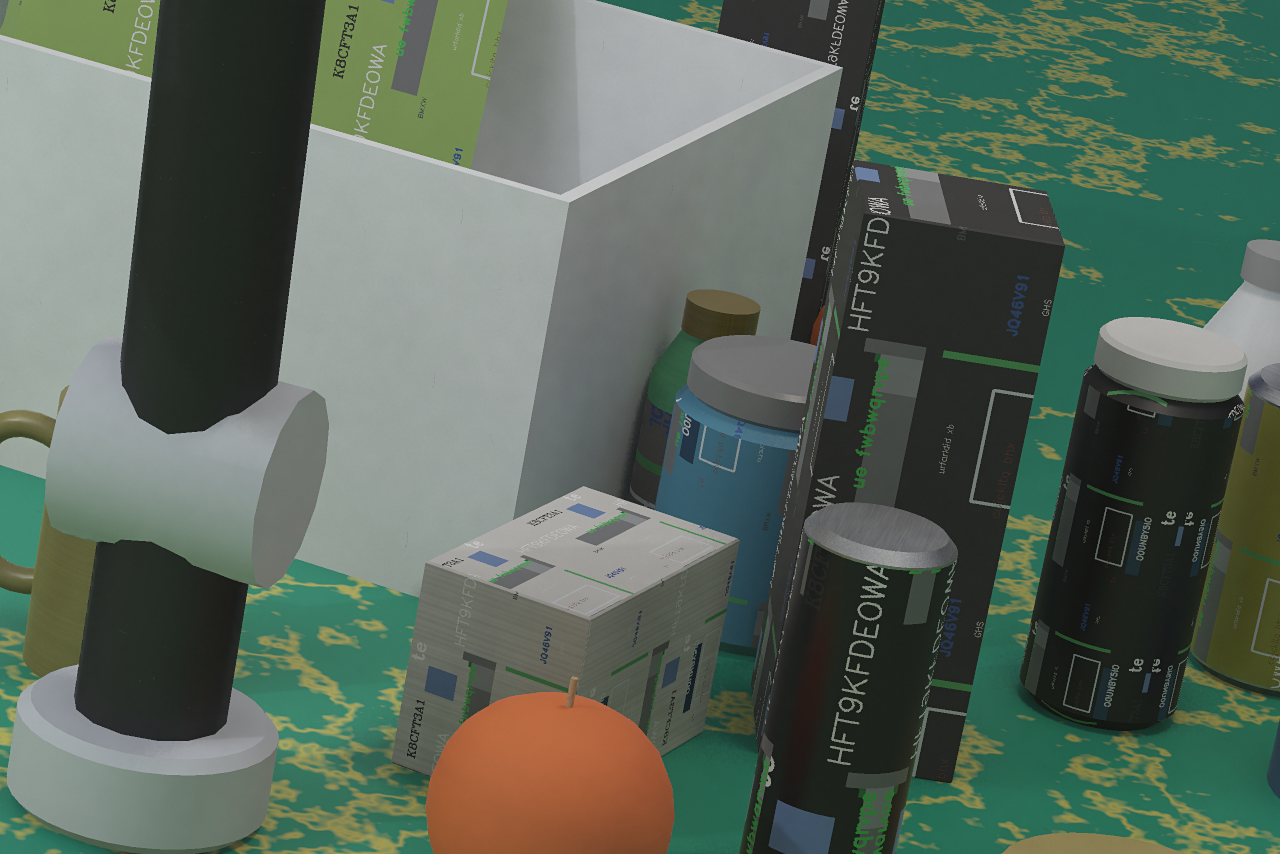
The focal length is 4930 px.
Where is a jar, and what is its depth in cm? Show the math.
Position in the image: (1134, 523)
Opposite edges: (1092, 726), (1178, 322)
Size in the image = sqrt((1178 - 1092)**2 + (726 - 322)**2) = 413 px
Real size ~ 15.8 cm
Depth = focal length * real size / size in the image = 4930 * 15.8 / 413 = 188.6 cm
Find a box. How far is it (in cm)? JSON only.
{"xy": [924, 396], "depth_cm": 177.0}
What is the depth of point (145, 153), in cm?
158.6
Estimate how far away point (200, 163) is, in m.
1.56
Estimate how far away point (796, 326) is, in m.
2.23
